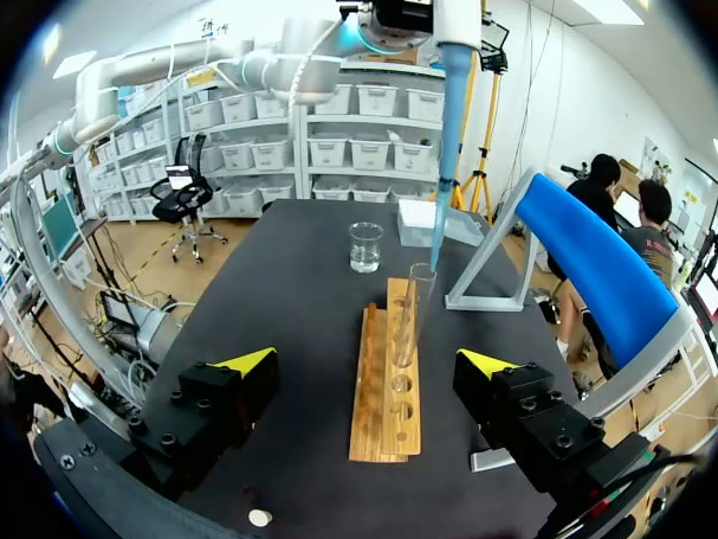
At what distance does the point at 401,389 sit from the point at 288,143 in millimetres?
1950

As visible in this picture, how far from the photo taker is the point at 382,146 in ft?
5.327

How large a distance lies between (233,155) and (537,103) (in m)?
2.924

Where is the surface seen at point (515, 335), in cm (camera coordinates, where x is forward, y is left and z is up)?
(37.1, -27.7, -12.0)

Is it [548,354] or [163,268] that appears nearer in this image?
[548,354]

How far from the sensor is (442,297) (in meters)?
0.449

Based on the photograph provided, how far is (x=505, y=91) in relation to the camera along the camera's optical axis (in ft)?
5.268

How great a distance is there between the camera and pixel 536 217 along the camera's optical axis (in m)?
0.248

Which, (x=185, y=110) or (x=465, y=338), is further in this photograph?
(x=185, y=110)

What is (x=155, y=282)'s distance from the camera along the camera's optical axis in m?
1.507

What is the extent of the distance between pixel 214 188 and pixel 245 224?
1.785 ft

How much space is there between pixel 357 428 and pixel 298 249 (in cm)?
41.0

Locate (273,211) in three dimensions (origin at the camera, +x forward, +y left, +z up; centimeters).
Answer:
(71.6, 26.0, 17.5)

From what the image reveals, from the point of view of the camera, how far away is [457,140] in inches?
4.61

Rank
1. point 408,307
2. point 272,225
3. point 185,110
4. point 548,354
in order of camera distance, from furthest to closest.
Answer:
point 185,110 → point 272,225 → point 548,354 → point 408,307

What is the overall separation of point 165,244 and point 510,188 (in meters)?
3.604

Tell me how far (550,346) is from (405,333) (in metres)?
0.341

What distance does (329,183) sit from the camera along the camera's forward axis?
2062 millimetres

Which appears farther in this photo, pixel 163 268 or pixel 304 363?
pixel 163 268

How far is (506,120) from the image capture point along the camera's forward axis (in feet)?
5.863

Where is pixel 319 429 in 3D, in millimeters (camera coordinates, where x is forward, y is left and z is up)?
(262, 50, -198)

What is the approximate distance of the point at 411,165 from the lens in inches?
69.42

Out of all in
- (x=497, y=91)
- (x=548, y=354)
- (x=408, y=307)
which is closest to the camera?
(x=408, y=307)
